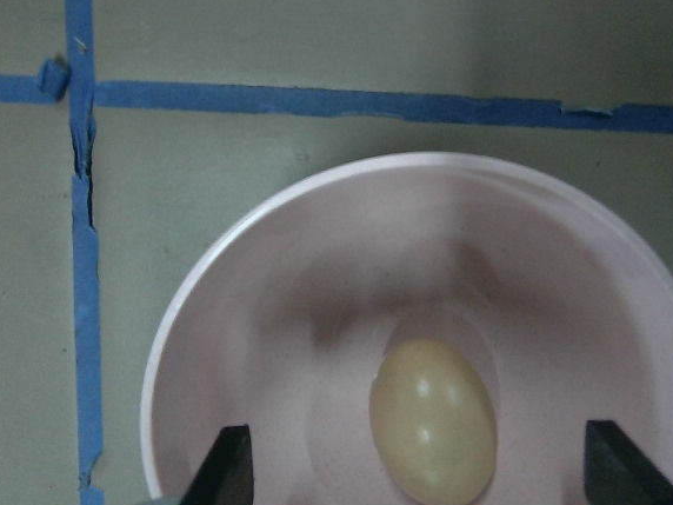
(1) Should the bowl at <479, 254> be slid right or left to be centred horizontally, assuming the camera doesn't move?
Solution: Left.
(2) If the bowl at <479, 254> were slid to the egg, which way would it move in the image, down or up?
Solution: Down.
